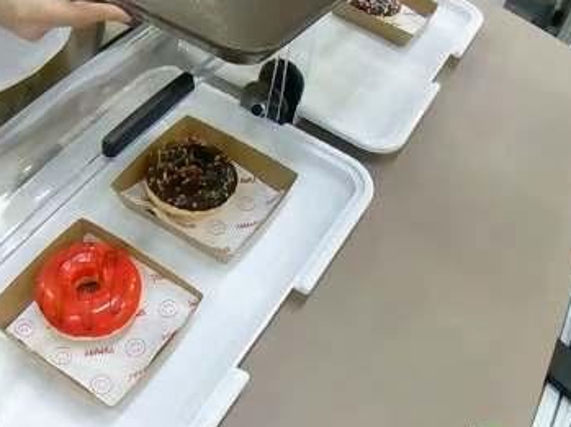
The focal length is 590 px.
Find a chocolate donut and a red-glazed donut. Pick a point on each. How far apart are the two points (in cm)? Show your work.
Chocolate donut: at (190, 177), depth ≈ 57.6 cm
Red-glazed donut: at (87, 283), depth ≈ 49.8 cm
Difference across the image ≈ 13.2 cm
Depth difference = 57.6 - 49.8 = 7.8 cm
Distance = √(difference across the image² + depth difference²) = √(13.2² + 7.8²) = 15.3 cm
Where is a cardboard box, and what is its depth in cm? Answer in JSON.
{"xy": [251, 159], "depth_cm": 61.1}
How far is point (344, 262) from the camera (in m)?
0.59
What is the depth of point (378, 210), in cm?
63.2
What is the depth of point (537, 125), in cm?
76.6
